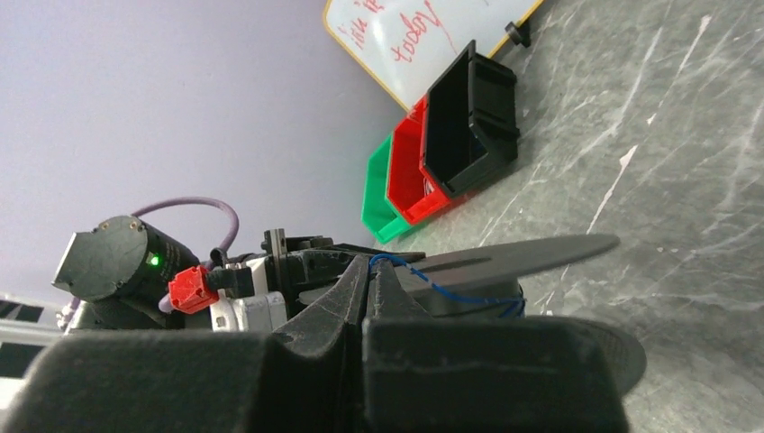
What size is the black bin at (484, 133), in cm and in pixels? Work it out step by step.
True span: about 18.2 cm
Opposite edges: (466, 192), (478, 54)
Apparent span = sqrt((478 - 466)^2 + (192 - 54)^2) = 139 px
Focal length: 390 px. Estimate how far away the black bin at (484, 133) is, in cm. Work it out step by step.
Distance = focal length * true span / apparent span = 390 * 18.2 / 139 = 51.1 cm
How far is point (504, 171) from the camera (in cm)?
51.6
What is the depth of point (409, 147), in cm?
70.9
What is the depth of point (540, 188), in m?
0.45
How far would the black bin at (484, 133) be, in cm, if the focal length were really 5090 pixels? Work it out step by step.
Distance = focal length * true span / apparent span = 5090 * 18.2 / 139 = 666.5 cm
